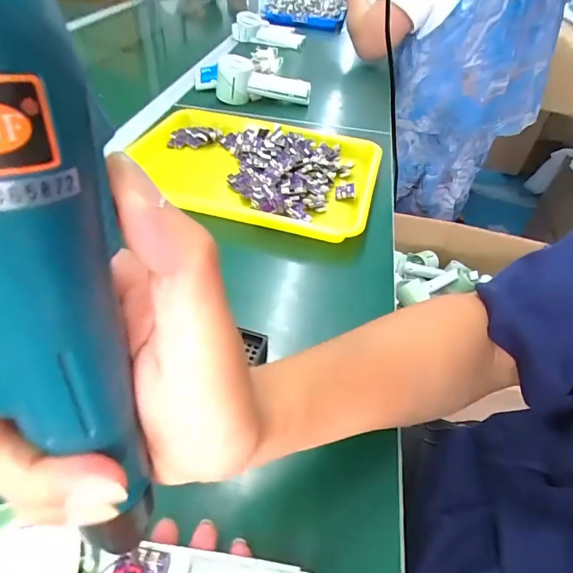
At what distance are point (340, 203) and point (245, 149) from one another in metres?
0.169

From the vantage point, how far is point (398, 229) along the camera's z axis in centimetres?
102.1

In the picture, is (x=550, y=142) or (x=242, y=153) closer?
(x=242, y=153)

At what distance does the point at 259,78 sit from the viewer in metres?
0.701

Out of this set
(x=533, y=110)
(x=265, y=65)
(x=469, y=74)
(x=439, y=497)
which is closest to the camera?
(x=439, y=497)

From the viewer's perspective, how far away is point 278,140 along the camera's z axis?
586 mm

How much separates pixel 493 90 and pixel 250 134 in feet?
2.127

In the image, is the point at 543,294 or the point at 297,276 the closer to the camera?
the point at 543,294

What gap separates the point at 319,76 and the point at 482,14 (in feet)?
1.242

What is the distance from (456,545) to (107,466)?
0.302 metres

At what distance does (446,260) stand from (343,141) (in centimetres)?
59.6

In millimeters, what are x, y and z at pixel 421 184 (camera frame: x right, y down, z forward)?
(359, -269, 1044)

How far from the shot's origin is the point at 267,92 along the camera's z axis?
2.339 ft

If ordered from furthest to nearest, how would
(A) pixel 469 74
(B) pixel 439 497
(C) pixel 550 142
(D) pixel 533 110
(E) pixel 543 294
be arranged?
(C) pixel 550 142 > (D) pixel 533 110 > (A) pixel 469 74 > (B) pixel 439 497 > (E) pixel 543 294

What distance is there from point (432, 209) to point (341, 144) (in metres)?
0.610

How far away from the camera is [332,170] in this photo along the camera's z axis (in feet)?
1.802

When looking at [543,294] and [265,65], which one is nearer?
[543,294]

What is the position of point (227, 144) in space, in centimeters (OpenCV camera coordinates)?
(-8.9, -21.6, 59.6)

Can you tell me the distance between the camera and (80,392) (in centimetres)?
11.3

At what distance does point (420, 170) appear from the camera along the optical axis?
1031 mm

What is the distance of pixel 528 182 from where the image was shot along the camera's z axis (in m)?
1.589

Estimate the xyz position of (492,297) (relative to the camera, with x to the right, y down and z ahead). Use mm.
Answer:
(151, 8, 288)

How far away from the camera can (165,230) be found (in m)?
0.101
